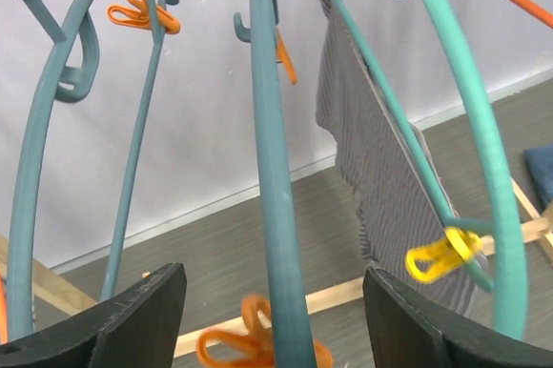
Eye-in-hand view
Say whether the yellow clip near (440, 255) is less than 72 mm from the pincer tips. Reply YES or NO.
NO
